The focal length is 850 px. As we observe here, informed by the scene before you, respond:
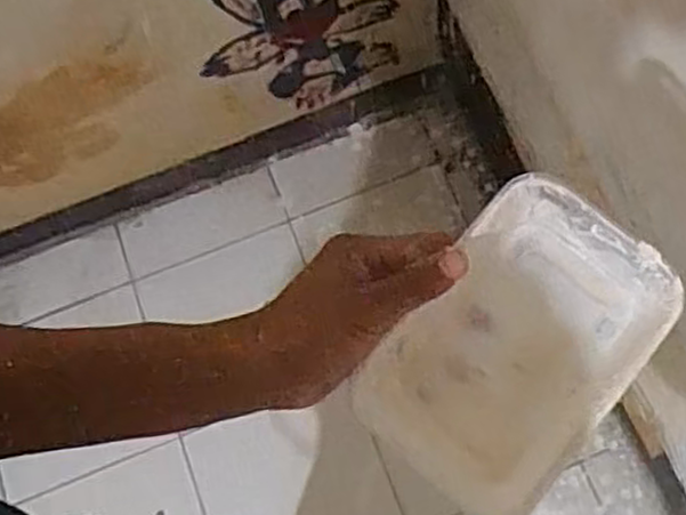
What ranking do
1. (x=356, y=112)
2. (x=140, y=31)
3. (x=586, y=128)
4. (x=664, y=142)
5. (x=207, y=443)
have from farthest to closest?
(x=356, y=112)
(x=207, y=443)
(x=140, y=31)
(x=586, y=128)
(x=664, y=142)

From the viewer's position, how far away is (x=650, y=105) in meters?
0.79

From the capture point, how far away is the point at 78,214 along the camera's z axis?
1.50m

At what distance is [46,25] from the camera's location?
1123 mm

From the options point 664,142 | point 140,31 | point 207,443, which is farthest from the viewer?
point 207,443

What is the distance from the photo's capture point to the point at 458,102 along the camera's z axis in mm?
1516

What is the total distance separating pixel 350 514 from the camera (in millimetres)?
1346

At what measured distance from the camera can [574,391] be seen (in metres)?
0.48

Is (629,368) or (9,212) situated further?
(9,212)

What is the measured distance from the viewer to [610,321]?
48.0 cm

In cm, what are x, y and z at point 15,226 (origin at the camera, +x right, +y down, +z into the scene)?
(-53.3, -5.0, 146.4)

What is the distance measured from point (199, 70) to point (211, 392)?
906 millimetres

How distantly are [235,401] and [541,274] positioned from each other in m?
0.19

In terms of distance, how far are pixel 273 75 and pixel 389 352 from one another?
95.7 centimetres

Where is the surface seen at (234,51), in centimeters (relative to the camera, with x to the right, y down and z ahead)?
(-15.8, -30.2, 128.3)

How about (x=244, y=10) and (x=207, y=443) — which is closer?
(x=244, y=10)

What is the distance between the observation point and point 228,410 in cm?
47.1

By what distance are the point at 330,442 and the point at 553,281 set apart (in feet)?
3.04

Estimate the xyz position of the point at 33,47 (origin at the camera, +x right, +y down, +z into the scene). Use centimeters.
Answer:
(-39.4, -26.9, 114.6)

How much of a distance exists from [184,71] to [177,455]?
59.2 cm

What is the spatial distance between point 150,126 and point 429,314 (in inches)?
38.32

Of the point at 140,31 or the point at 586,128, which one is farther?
the point at 140,31

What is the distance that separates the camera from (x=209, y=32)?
123.7 centimetres
